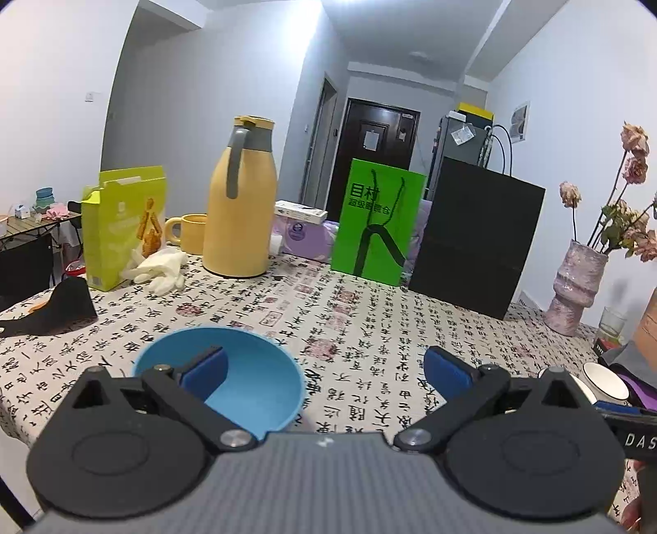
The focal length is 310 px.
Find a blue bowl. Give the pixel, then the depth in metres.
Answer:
[246, 382], 0.304 metres

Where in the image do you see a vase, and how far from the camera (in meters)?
(575, 284), 0.604 meters

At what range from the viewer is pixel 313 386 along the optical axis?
35.7 centimetres

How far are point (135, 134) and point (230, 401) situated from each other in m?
4.053

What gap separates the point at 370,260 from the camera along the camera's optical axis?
0.743m

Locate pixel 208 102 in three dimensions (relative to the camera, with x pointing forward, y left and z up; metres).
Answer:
(2.789, 1.280, 1.852)

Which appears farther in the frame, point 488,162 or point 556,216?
point 488,162

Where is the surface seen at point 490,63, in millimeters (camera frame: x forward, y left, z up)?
(2440, -1814, 2323)

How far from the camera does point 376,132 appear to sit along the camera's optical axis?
4.632 metres

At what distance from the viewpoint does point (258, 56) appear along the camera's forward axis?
2557mm

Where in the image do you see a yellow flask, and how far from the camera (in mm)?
(240, 201), 552 mm

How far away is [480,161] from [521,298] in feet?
6.304

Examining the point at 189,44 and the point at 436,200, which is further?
the point at 189,44

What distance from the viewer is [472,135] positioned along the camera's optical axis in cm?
278.7

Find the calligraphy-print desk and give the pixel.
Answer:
(370, 312)

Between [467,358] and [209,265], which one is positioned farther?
[209,265]

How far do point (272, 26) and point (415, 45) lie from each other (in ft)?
5.952

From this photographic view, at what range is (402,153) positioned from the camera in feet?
15.209

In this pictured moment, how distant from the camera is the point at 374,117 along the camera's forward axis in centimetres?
456.6

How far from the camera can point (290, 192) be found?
3427mm

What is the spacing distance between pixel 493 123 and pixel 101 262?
3.585 m
